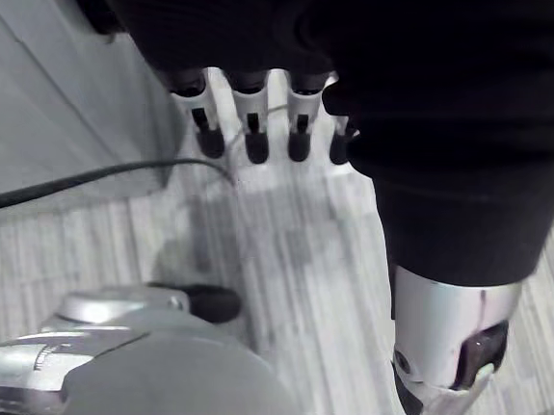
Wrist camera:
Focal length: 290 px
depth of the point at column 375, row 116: 6.3 centimetres
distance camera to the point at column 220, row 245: 61.6 centimetres
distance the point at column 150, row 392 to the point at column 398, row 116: 19.5 centimetres
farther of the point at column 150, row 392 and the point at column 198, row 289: the point at column 198, row 289
